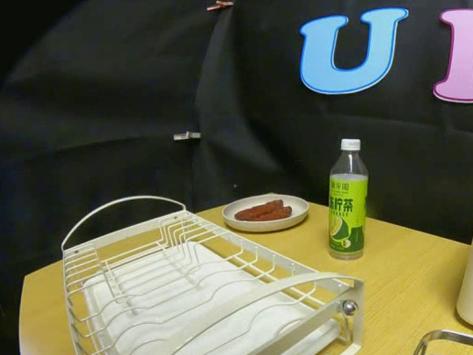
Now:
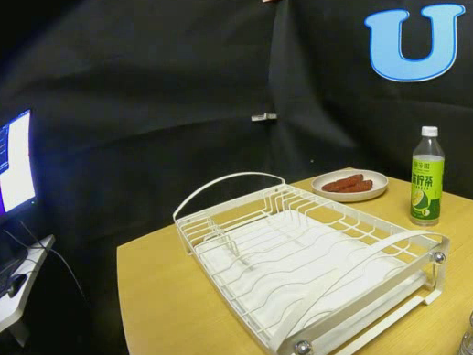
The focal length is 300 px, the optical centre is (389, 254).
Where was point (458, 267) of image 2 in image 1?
[384, 311]
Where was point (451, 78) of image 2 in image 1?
[386, 88]
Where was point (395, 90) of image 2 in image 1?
[324, 103]
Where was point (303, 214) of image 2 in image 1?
[201, 246]
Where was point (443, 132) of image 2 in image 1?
[367, 146]
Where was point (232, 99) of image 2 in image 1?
[157, 114]
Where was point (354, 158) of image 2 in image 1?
[276, 182]
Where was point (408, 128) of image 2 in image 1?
[334, 146]
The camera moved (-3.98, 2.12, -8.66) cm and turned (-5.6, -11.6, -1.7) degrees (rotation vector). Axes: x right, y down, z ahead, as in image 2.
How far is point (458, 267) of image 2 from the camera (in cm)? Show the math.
In image 1: (384, 311)
Lens distortion: too large to triangulate
Depth by eye ≈ 44.9 cm
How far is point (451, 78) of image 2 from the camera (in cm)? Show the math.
In image 1: (386, 88)
Lens distortion: too large to triangulate
Depth by eye ≈ 60.9 cm
